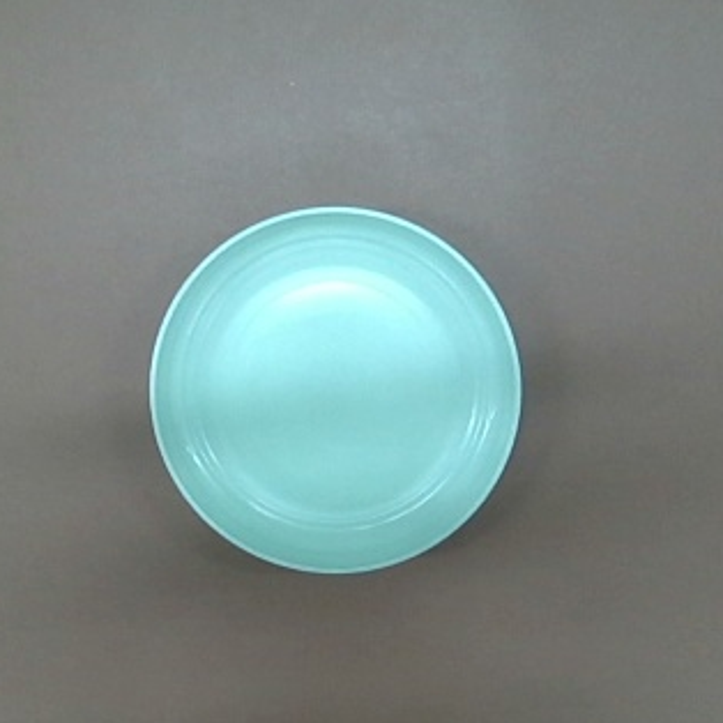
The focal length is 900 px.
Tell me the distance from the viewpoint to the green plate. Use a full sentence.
Seen from the camera, the green plate lies at a depth of 49.1 centimetres.
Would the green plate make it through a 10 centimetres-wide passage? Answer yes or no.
no
